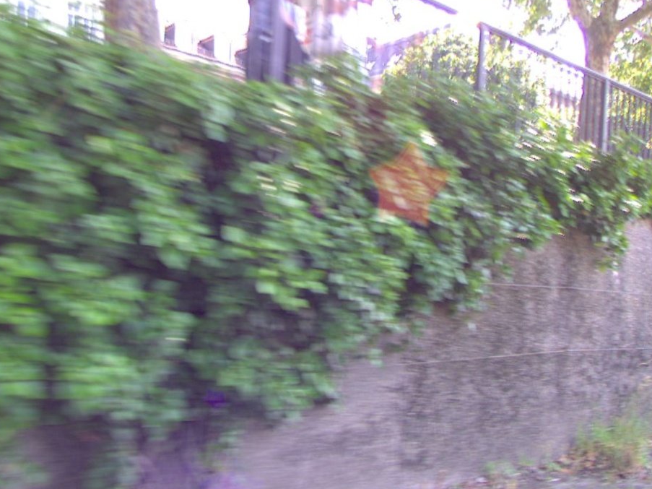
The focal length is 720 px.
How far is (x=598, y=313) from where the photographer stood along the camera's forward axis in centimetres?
641

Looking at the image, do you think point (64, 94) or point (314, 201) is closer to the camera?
point (64, 94)

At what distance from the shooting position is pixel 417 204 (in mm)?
3964

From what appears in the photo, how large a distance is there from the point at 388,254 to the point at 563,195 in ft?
7.06

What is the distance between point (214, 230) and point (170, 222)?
0.54 m

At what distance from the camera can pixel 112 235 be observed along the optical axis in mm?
2653

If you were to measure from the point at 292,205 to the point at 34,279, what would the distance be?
1.13m

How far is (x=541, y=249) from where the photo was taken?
576 centimetres

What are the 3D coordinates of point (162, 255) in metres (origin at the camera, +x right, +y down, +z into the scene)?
(-0.62, 0.04, 2.67)

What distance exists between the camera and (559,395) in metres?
5.86

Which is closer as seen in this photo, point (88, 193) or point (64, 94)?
point (64, 94)

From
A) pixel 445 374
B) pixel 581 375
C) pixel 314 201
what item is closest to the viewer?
pixel 314 201

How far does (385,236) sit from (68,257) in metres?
1.66

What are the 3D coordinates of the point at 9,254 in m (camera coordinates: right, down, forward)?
(-1.12, 0.03, 2.45)

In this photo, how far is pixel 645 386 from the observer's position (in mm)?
5872

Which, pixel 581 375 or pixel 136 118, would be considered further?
pixel 581 375

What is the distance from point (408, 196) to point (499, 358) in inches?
76.3

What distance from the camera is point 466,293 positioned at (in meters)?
4.72

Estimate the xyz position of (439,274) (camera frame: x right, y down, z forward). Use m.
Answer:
(0.60, 0.16, 3.94)

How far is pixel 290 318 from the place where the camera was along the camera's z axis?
3.66 metres

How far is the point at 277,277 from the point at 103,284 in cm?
75

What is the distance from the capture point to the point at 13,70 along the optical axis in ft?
8.25

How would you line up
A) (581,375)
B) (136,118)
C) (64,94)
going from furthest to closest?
(581,375)
(136,118)
(64,94)
